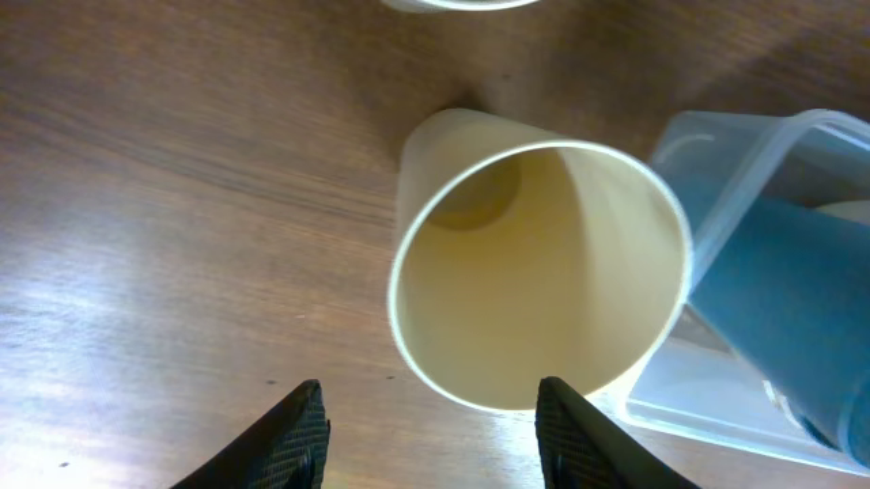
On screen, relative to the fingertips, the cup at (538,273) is higher.
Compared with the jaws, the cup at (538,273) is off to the right.
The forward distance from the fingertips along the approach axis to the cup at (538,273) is 4.5 inches.
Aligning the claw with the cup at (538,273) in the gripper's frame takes 1.9 inches to the right and 1.3 inches down.
